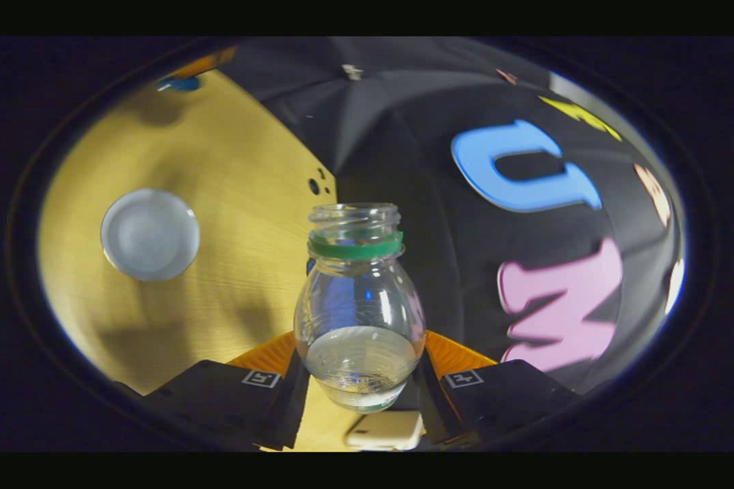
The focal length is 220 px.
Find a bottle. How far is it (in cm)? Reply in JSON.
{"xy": [358, 314], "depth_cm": 8.9}
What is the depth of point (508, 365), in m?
0.075
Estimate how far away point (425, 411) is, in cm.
8.1
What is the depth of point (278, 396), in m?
0.067
